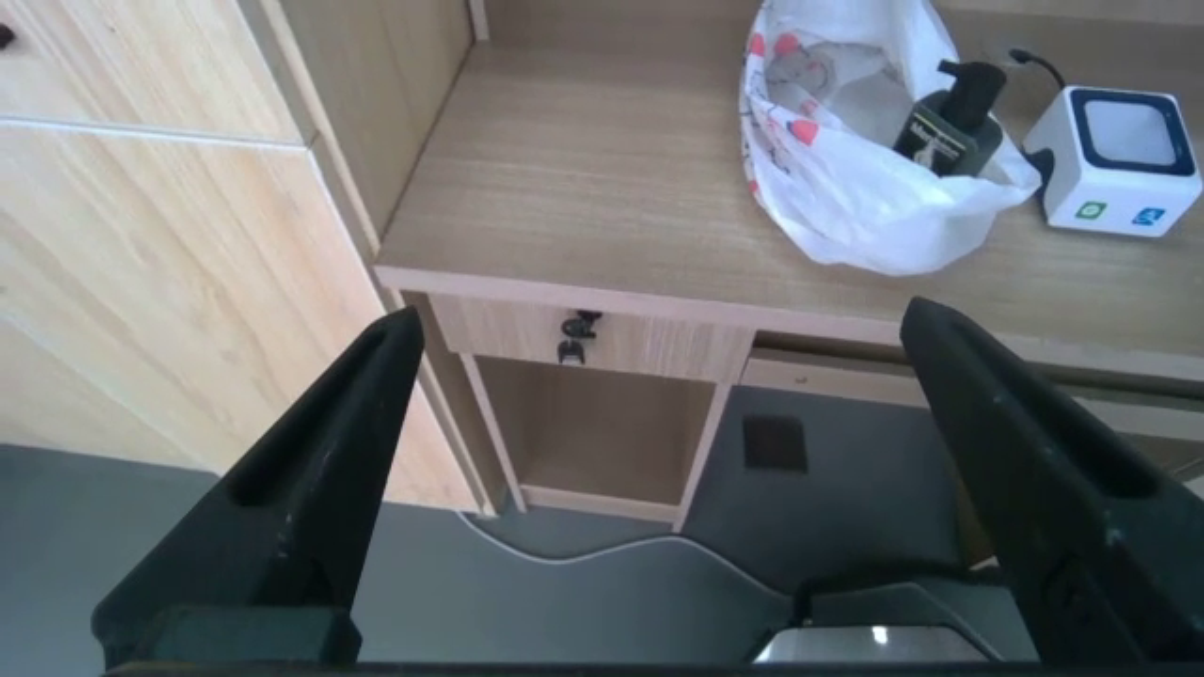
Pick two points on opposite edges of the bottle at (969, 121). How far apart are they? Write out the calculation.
Actual size: about 6.1 cm
Edges: (925, 97), (1001, 139)
Apparent size = sqrt((1001 - 925)^2 + (139 - 97)^2) = 87 px
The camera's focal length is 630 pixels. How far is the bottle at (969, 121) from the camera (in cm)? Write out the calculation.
Distance = focal length * actual size / apparent size = 630 * 6.1 / 87 = 44.2 cm
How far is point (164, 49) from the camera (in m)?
0.355
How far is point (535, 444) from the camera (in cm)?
103.0
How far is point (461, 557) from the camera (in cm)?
106.4
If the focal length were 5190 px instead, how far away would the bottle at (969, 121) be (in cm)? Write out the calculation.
Distance = focal length * actual size / apparent size = 5190 * 6.1 / 87 = 363.9 cm
